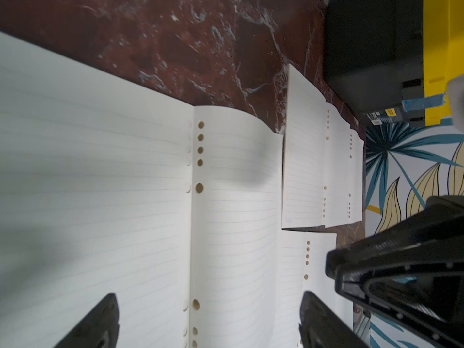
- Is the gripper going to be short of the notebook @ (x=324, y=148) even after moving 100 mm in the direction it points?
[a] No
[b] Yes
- [b] Yes
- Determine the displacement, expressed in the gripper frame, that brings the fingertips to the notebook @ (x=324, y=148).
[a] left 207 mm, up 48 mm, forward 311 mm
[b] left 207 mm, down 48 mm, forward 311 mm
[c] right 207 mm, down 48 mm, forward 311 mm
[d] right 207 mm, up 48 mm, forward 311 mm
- [c] right 207 mm, down 48 mm, forward 311 mm
